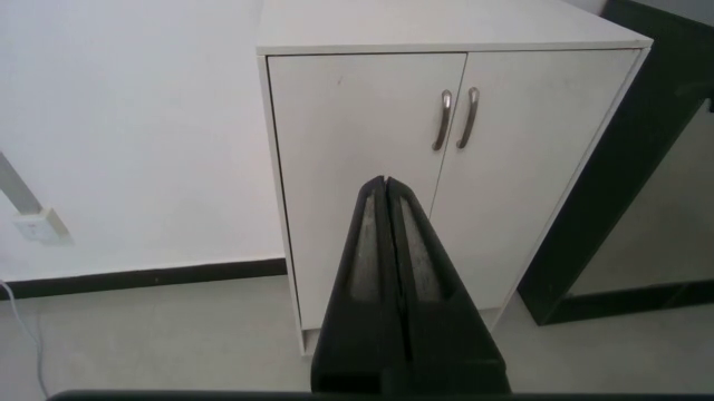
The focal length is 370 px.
Question: which one closer to camera, the cabinet @ column 357, row 145 or the spot at pixel column 219, row 89?
Answer: the cabinet @ column 357, row 145

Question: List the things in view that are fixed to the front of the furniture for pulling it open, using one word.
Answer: Handles

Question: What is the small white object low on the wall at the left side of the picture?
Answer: It looks like a white electrical outlet box mounted on the wall.

Question: what is distance of the spot at pixel column 258, row 329 to the camera
Answer: approximately 97 centimeters

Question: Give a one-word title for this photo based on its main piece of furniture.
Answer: Cabinet

